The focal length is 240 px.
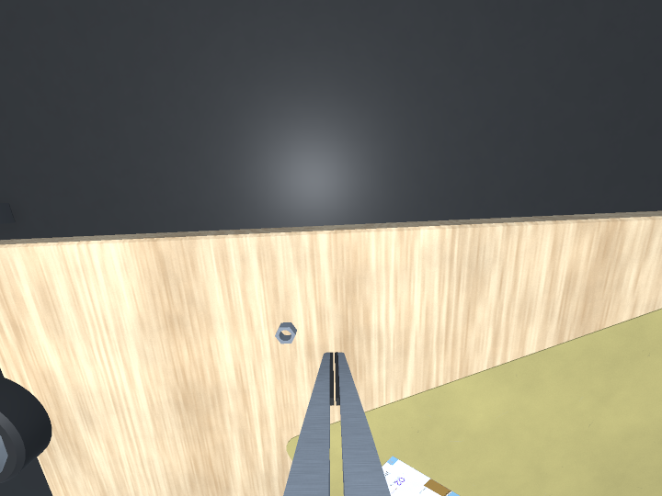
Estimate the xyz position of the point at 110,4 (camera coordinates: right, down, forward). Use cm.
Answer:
(-59.8, -66.3, 65.4)

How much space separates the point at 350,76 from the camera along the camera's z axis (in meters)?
0.681

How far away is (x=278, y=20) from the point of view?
65.5 centimetres

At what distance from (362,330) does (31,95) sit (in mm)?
1168

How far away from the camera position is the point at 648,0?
62.7 centimetres

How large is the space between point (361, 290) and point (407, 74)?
2.465ft

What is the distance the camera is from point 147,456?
206 millimetres

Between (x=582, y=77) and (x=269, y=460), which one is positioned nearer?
(x=269, y=460)

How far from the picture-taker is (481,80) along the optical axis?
676mm

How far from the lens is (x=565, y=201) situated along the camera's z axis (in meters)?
0.745

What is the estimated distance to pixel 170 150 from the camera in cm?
73.6

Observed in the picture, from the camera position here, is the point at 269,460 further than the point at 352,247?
Yes

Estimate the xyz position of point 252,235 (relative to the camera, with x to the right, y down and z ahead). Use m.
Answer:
(-0.053, -0.008, 0.161)

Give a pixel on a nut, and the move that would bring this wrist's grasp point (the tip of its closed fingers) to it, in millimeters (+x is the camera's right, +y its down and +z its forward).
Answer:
(286,337), offset (-34, -12, 1)

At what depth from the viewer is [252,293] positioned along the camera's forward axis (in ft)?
0.557

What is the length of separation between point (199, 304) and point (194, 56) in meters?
0.823

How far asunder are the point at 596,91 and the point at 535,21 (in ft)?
0.854

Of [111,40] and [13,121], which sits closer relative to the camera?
[111,40]
